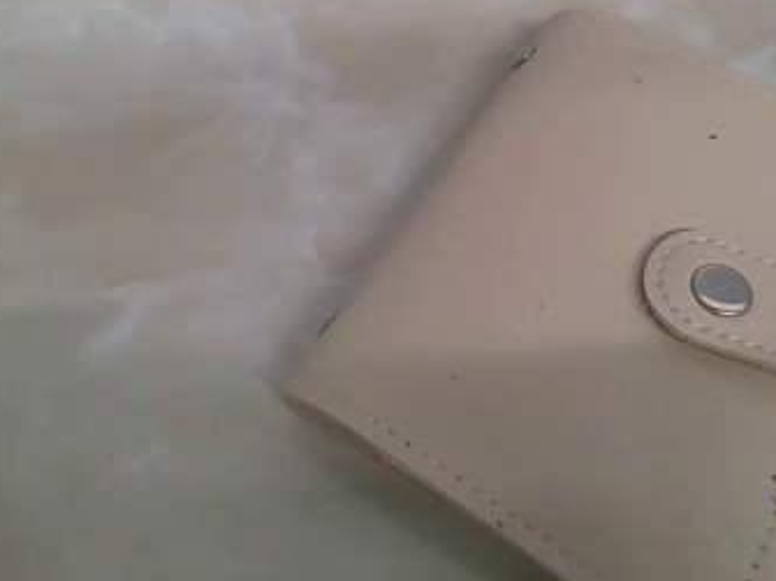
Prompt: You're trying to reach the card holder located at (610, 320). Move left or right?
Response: The answer is right.

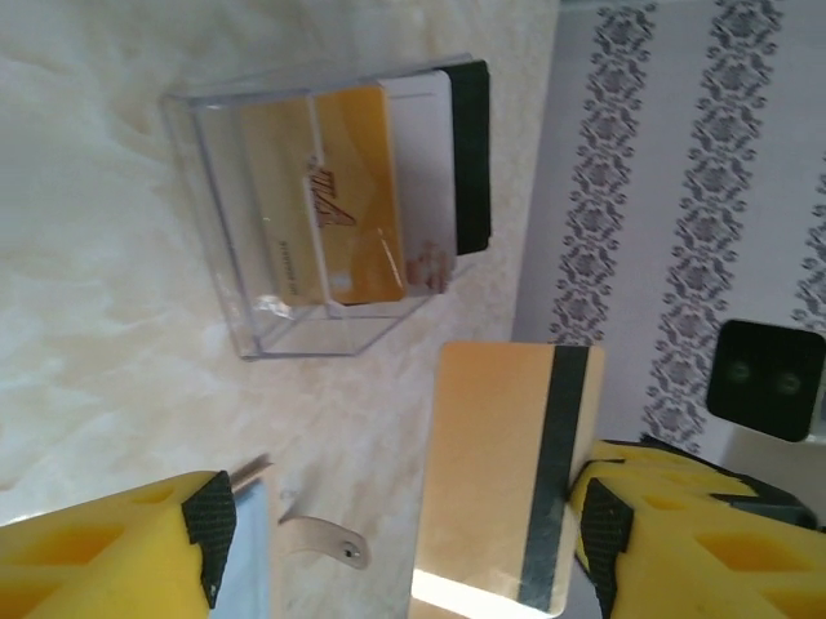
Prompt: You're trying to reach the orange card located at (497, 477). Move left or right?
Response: The answer is right.

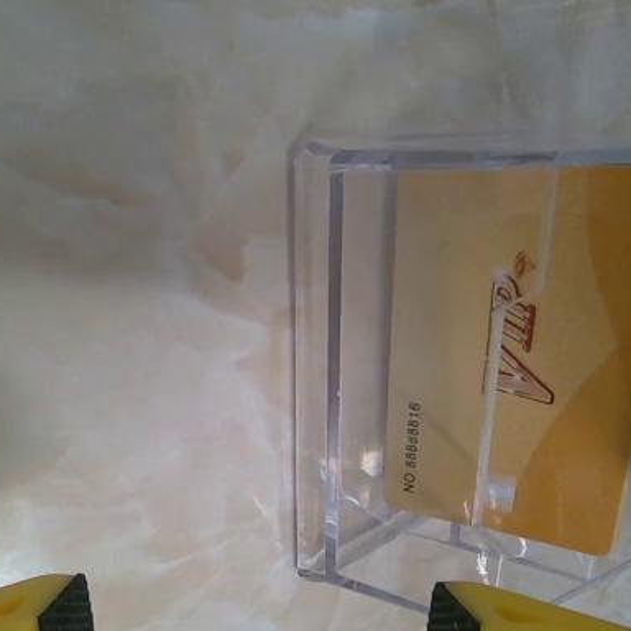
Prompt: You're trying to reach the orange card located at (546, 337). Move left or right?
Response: The answer is right.

